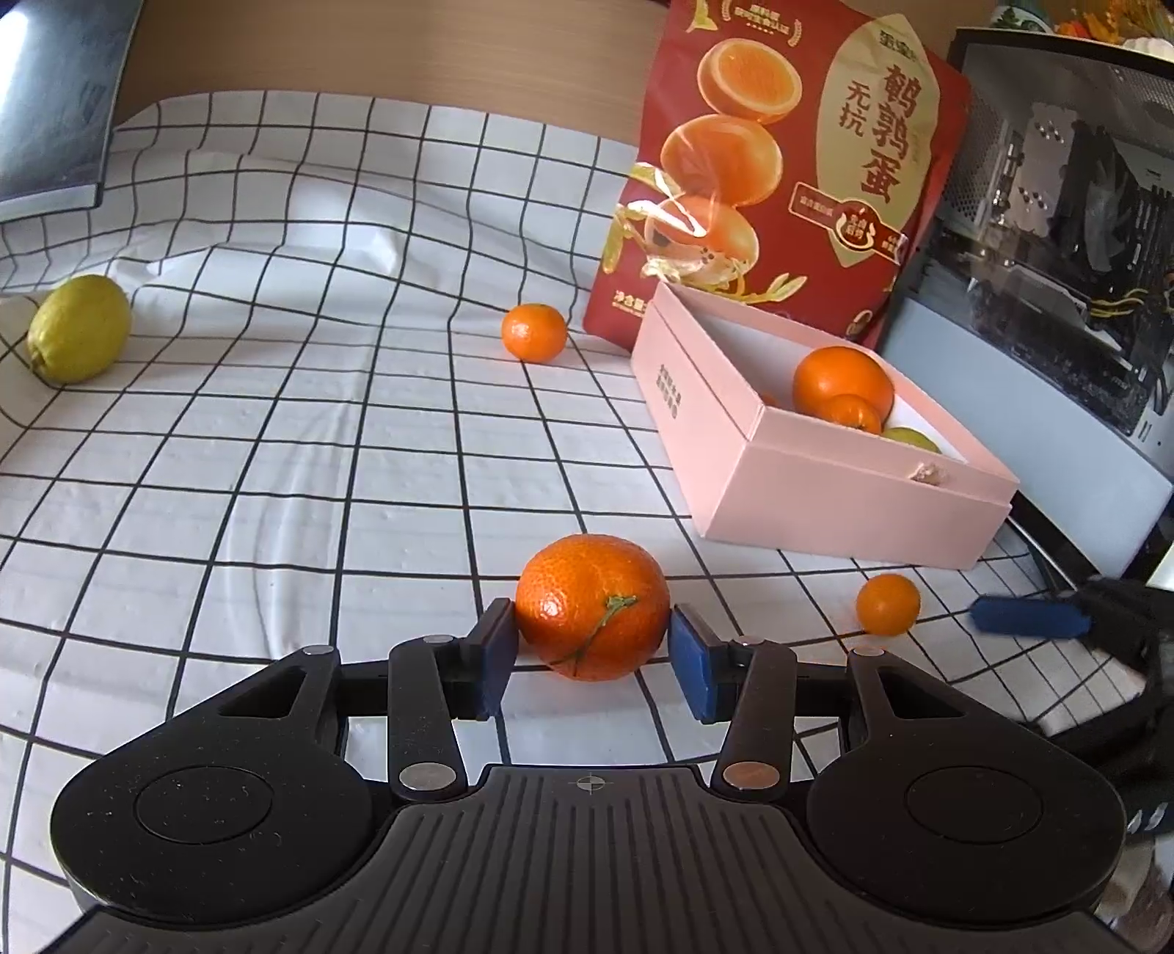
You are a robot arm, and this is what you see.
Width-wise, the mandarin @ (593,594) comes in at 4.0 centimetres.
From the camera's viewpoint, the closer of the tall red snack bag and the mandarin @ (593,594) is the mandarin.
